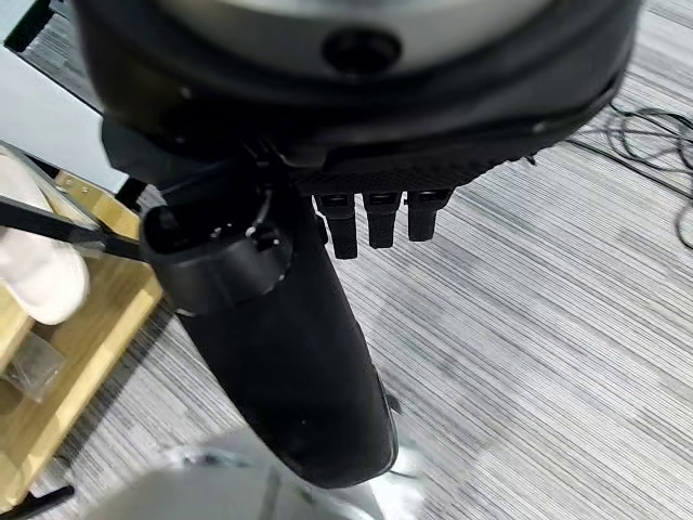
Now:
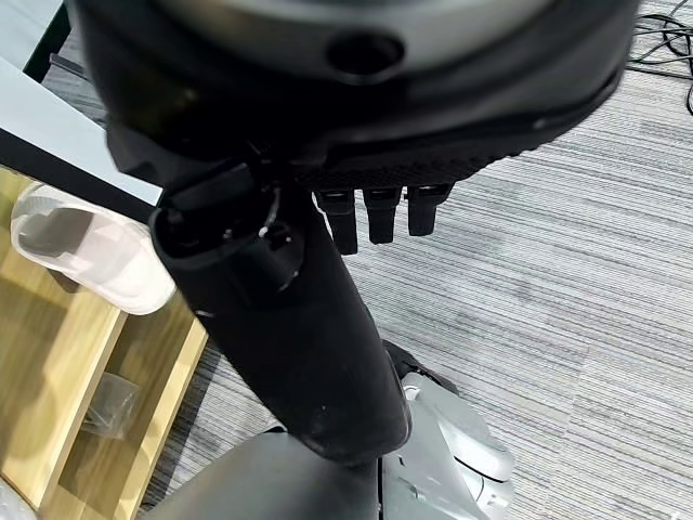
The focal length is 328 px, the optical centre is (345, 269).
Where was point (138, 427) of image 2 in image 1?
[57, 394]
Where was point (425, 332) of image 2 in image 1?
hidden
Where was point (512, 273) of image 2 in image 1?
[445, 344]
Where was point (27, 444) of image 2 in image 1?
out of view
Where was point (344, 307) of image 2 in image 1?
on the gripper
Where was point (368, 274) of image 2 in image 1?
hidden
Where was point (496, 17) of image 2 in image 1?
on the gripper
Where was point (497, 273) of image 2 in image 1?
[431, 340]
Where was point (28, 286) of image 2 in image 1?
out of view
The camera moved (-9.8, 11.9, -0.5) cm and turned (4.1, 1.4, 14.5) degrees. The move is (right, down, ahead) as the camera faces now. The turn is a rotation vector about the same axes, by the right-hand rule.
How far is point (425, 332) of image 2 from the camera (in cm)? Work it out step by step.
In image 1: hidden, so can't triangulate
Estimated depth ≈ 58.1 cm
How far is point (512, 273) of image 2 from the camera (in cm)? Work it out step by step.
In image 1: (445, 344)
Lens distortion: small
Without the rotation = (445, 344) rotated by (-4.1, -1.4, -14.5) degrees = (457, 341)
Disparity in y = 341 − 273 = 68 px
Pixels from centre = 341 − 269 = 72 px
Depth = (focal length × move down − pixels from centre × move ahead) / disparity = (328 × 11.9 − 72 × (-0.5)) / 68 = (3903.2 − (-36)) / 68 = 3939.2 / 68 = 57.9 cm
